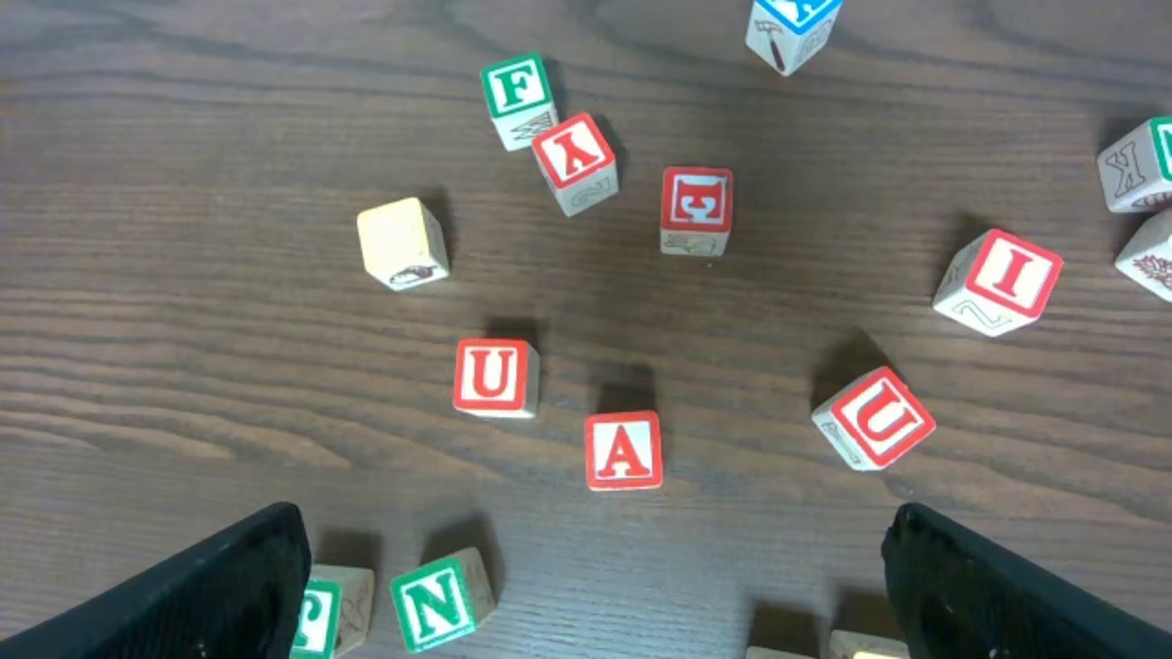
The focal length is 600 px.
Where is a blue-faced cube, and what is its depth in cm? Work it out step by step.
Location: (792, 37)
Edges: (748, 38), (828, 38)
Apparent span = 828 − 748 = 80 px
True span ≈ 3.9 cm
Depth = focal length × true span / apparent span = 600 × 3.9 / 80 = 29.2 cm
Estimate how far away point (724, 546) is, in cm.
25.4
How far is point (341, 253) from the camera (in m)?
0.305
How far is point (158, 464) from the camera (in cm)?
28.9
